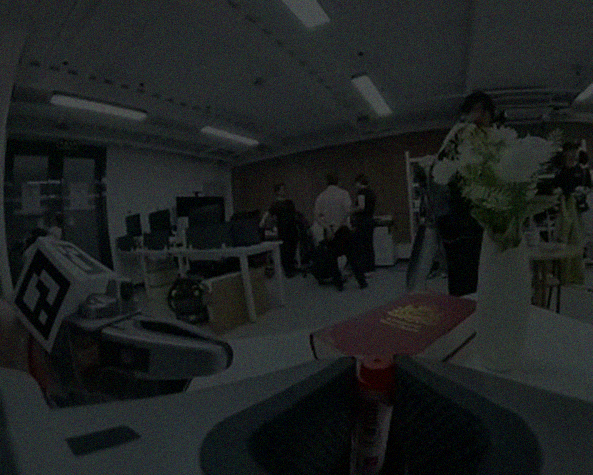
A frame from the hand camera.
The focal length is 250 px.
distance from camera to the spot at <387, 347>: 0.31 metres
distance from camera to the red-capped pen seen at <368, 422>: 0.09 metres
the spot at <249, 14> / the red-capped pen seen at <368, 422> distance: 2.83 metres
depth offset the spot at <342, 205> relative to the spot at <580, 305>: 1.92 metres
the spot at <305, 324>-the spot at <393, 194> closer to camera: The spot at <305, 324>
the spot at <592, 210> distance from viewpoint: 2.04 metres
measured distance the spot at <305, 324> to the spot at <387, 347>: 2.20 metres
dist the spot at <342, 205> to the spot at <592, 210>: 3.85 metres
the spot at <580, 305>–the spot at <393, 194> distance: 3.24 metres
